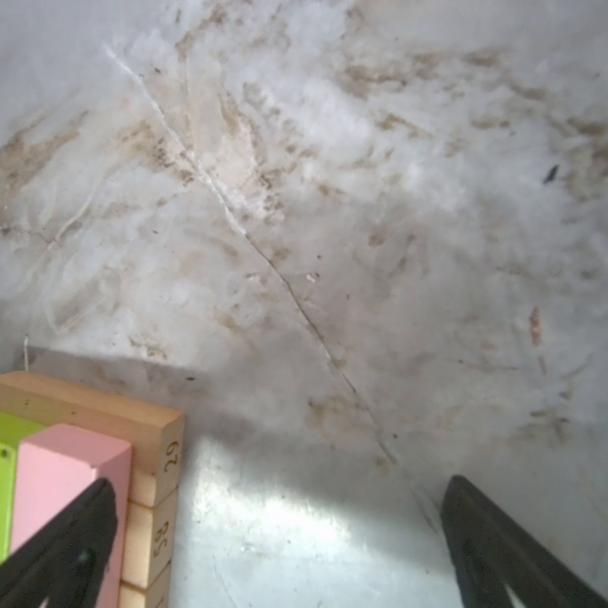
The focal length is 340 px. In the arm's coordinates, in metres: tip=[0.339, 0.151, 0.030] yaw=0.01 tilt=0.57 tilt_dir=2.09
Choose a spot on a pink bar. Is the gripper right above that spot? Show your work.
Pink bar: pixel (65, 473)
Going straight down, the gripper lands at: (290, 469)
Gap right in the image ≈ -0.059 m
Gap up in the image ≈ 0.005 m
Image right, in the arm's axes = (cos(yaw), sin(yaw)) = (cos(0.01), sin(0.01)) = (1.000, 0.010)
Image up, in the arm's axes = (-sin(yaw), cos(yaw)) = (-0.010, 1.000)
Move = gap right × image right + gap up × image up = -0.059 × (1.000, 0.010) + 0.005 × (-0.010, 1.000) = (-0.059, 0.004) m
Goal = tip + move = (0.339, 0.151) + (-0.059, 0.004) = (0.280, 0.155) m
Length of the move = √((-0.059)² + 0.004²) = 0.059 m
Lined up (within 0.02 m)? 0.059 ≥ 0.02, so no
